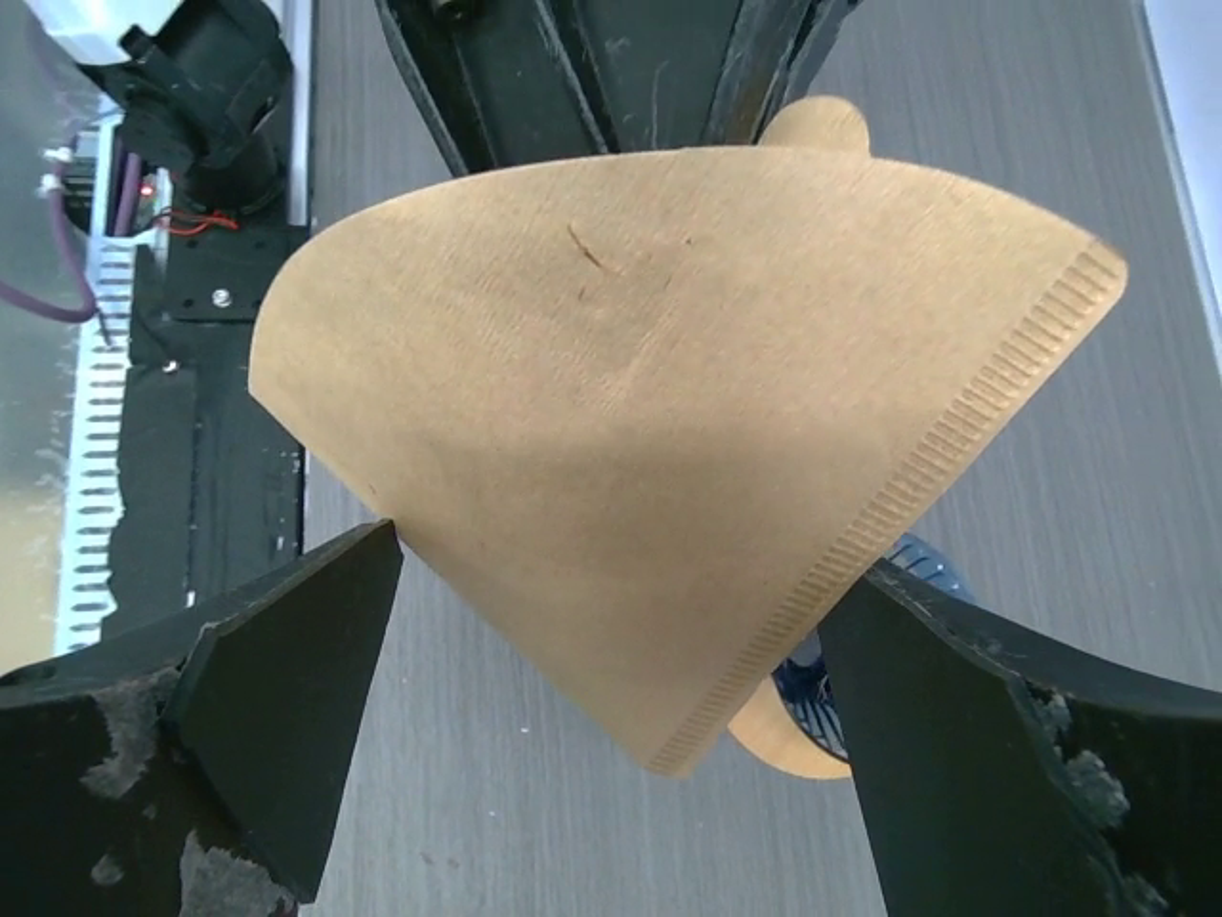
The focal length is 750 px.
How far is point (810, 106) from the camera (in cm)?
11.1
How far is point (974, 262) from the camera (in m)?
0.096
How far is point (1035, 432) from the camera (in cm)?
55.8
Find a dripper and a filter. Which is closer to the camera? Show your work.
Dripper: pixel (821, 736), depth ≈ 28.9 cm
Filter: pixel (669, 383), depth ≈ 11.1 cm
Comparison: 11.1 < 28.9
Closer: filter
